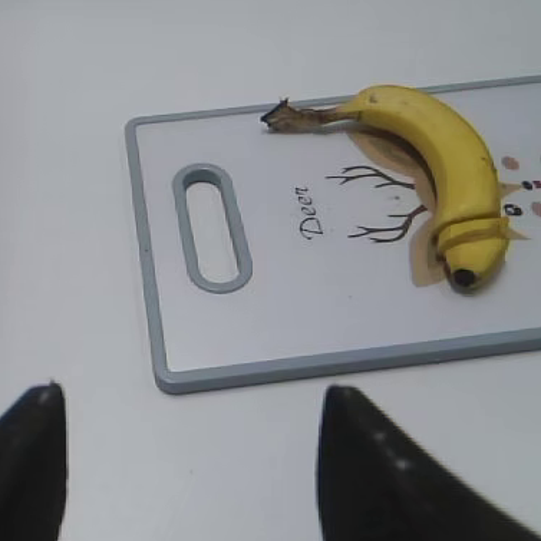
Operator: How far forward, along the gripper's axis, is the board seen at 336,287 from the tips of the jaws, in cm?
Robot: 28.6
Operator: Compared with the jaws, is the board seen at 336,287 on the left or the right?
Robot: right
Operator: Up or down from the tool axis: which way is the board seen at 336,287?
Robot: down
